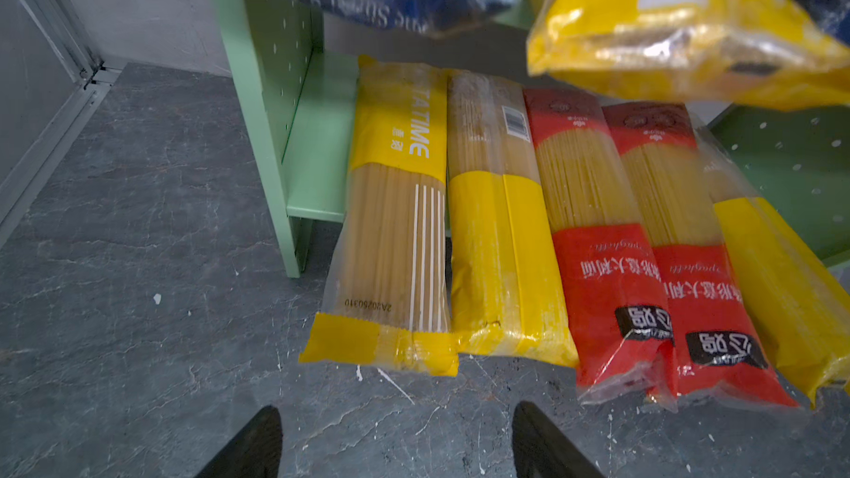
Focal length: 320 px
If I want the fingers aimed exactly at the long yellow spaghetti pack at column 729, row 48, how do I shift them without going forward? Give it in cm. Return JSON. Positive means right and down.
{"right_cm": 8.0, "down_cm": -9.4}
Check whether the end effector's approach axis comes within 1.5 centimetres of the yellow spaghetti bag at column 382, row 322. Return JSON.
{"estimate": false}
If I'm looking through this camera, how far away is the yellow spaghetti bag at column 382, row 322? Give it in cm. Return JSON.
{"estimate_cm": 17.4}
Along the approach vector, what's the offset from the TCP to the long yellow spaghetti pack at column 729, row 48? Give it in cm. Return JSON.
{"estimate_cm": 2.6}
